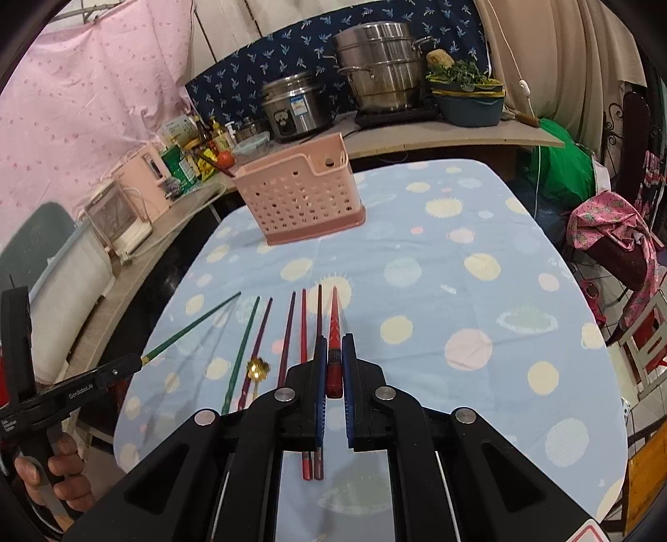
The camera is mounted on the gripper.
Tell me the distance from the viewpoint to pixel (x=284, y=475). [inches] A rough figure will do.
It's roughly 7 in from the lens.
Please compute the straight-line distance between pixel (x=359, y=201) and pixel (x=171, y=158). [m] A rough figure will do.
0.78 m
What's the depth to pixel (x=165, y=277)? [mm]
It's about 647 mm away.
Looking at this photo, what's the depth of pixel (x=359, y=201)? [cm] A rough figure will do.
40 cm or so.
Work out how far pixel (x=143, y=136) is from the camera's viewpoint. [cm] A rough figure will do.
Close to 76 cm.
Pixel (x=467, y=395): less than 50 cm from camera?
Yes
